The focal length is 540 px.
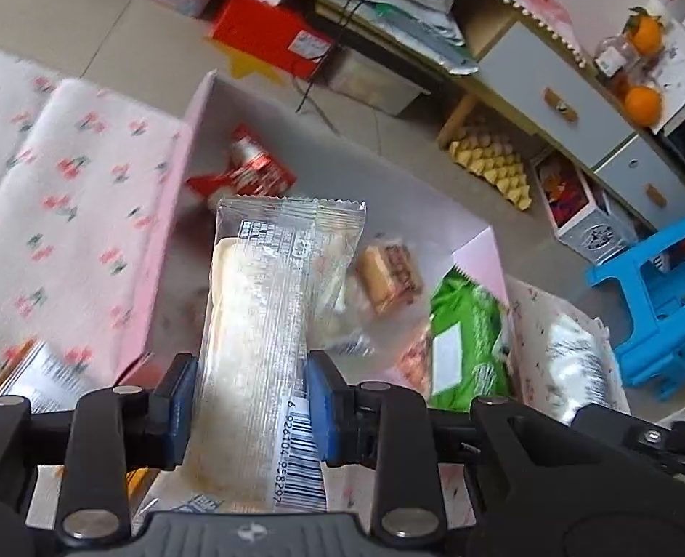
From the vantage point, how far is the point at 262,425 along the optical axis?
13.8 cm

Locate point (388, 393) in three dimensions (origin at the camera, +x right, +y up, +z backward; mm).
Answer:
(10, -23, -108)

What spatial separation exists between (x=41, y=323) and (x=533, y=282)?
47.28 inches

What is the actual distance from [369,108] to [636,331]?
906mm

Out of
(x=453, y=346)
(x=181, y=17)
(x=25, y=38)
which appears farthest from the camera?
(x=181, y=17)

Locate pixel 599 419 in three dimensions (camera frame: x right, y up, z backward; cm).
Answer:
(10.2, -5.6, -19.1)

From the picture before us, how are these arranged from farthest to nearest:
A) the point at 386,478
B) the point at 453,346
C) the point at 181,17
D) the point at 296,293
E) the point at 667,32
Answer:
the point at 667,32, the point at 181,17, the point at 453,346, the point at 296,293, the point at 386,478

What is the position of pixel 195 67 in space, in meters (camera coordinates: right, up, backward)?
(-0.263, 0.388, -0.917)

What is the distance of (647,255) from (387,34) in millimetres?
947

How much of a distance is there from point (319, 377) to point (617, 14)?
4.888 feet

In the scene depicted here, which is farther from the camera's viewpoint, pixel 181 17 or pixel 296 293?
pixel 181 17

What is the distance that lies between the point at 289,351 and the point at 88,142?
21.4cm

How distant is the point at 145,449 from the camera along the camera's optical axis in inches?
3.86

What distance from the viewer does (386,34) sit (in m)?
0.993

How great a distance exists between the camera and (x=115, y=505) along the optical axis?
6.2cm

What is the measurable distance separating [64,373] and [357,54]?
100.5 centimetres

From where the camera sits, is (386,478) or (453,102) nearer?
(386,478)

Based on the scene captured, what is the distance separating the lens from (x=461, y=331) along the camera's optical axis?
307 mm

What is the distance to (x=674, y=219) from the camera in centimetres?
144.2

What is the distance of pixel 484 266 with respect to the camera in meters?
0.418

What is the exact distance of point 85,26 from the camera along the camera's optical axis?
2.654ft

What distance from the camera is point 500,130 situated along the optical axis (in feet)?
4.848

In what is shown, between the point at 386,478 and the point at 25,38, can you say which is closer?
the point at 386,478
